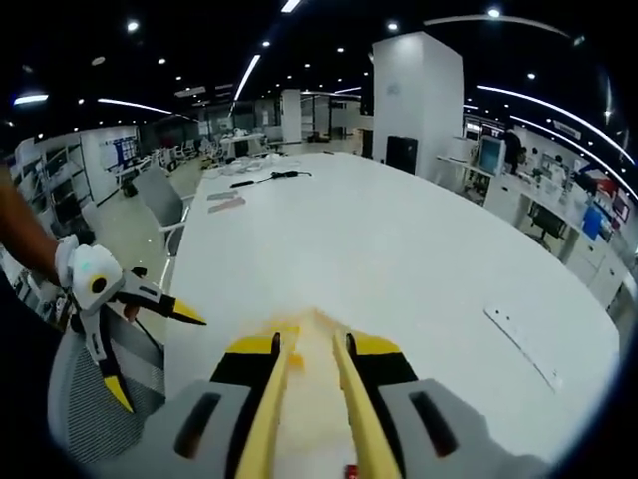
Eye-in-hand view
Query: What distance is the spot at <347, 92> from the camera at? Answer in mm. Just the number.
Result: 5278
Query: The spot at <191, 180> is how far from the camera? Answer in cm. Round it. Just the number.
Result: 411
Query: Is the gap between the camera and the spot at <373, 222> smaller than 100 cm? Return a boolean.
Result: true
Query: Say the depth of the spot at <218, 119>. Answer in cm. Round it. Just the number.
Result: 538
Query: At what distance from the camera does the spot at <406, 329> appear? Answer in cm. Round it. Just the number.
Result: 31
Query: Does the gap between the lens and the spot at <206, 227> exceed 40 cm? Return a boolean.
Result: true
